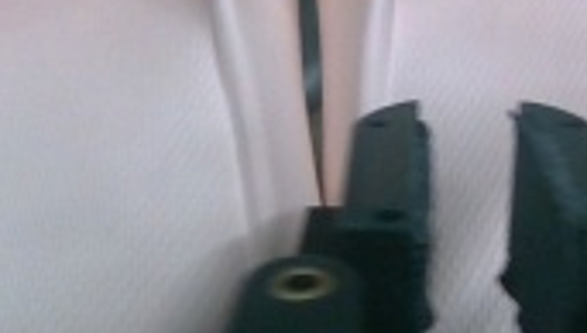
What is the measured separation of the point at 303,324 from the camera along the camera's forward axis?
0.068m

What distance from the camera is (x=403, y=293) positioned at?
0.079 m

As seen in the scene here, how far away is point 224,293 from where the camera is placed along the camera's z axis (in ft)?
0.470

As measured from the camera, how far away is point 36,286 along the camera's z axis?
146mm

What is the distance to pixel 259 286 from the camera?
0.074 metres
